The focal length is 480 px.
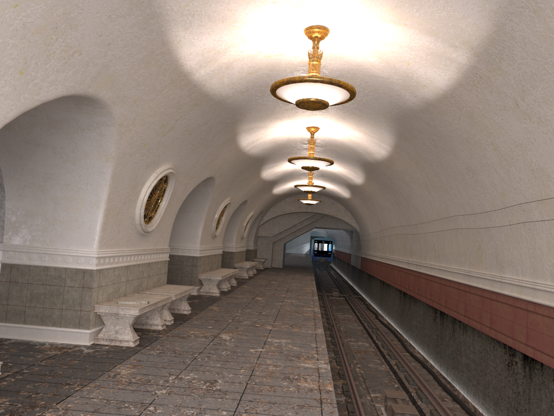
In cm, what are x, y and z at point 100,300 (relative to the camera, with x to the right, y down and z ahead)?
(-240, 126, 652)

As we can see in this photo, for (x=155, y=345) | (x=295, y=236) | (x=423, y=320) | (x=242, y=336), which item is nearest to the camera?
(x=155, y=345)

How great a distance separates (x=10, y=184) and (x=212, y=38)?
3.37 m

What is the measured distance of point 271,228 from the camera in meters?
25.7

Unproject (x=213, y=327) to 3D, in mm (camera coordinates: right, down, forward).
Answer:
(-1060, 1989, 8001)

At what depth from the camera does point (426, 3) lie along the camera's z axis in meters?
4.55

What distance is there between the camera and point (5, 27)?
3.38 m

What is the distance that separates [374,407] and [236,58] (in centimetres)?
596

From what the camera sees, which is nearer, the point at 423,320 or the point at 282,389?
the point at 282,389

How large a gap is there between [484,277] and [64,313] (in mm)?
6174

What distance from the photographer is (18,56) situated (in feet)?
12.0

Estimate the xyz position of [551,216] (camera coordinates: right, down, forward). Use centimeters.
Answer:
(307, 9, 537)

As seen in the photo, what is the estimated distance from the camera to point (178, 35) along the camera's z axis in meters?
5.01

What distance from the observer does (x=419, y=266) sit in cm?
1202

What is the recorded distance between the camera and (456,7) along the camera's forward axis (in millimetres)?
4389

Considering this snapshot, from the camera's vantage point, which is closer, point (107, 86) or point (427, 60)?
point (107, 86)

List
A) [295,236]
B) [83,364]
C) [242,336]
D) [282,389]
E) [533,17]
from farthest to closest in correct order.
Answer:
[295,236] > [242,336] > [83,364] > [282,389] > [533,17]

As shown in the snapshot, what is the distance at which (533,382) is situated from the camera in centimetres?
601

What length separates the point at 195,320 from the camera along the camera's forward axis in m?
8.55

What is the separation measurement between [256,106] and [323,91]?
317cm

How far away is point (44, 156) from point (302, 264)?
91.9 ft

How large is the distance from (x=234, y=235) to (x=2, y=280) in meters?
12.1

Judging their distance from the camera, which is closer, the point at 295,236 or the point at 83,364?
the point at 83,364
